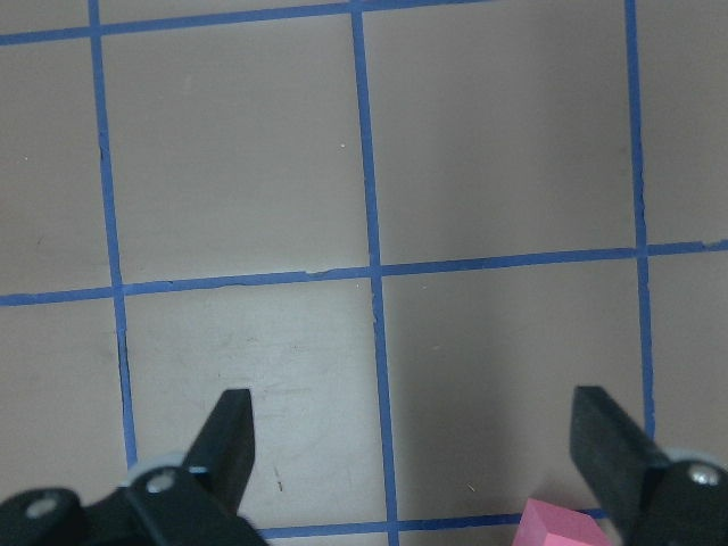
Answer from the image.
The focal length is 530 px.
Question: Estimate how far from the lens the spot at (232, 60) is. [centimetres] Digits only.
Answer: 47.4

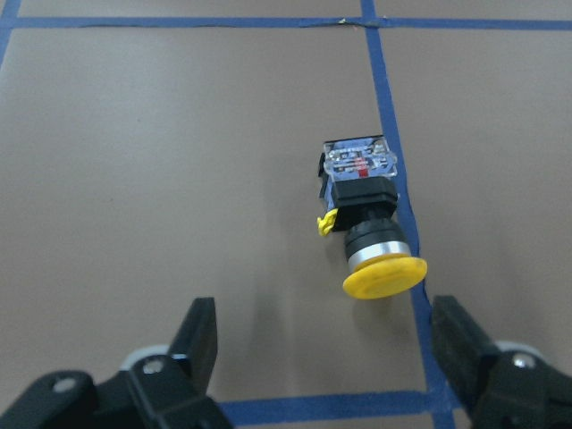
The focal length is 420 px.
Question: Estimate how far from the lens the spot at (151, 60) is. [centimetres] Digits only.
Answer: 26.6

